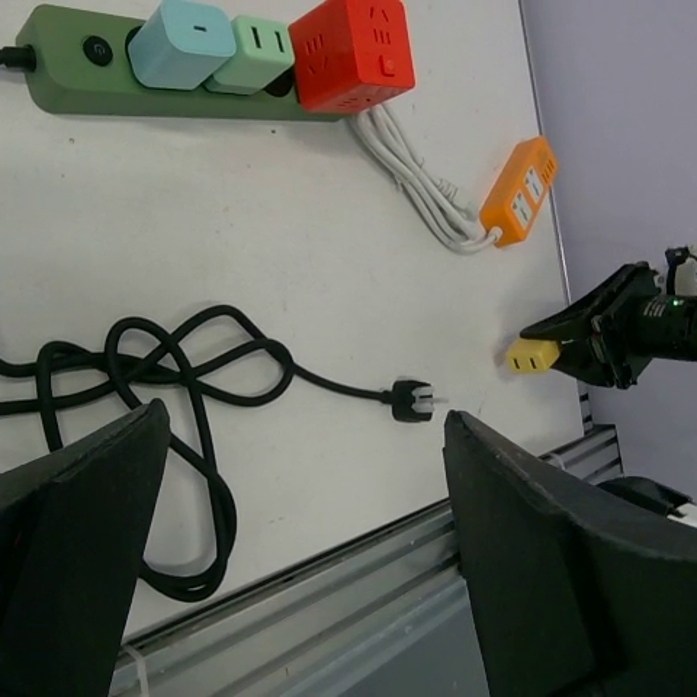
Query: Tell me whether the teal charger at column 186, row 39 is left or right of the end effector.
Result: That's left.
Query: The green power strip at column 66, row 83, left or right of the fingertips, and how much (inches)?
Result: It's 5 inches to the left.
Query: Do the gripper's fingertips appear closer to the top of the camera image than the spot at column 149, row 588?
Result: Yep.
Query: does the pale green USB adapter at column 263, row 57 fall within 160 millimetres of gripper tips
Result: Nope.
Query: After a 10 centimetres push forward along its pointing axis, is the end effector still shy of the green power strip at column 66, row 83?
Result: Yep.
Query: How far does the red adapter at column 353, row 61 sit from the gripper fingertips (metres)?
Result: The red adapter at column 353, row 61 is 0.29 metres away.
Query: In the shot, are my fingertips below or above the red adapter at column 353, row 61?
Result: In the shot, the fingertips are below the red adapter at column 353, row 61.
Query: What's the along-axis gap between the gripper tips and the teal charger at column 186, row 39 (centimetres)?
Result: That'd be 23 centimetres.
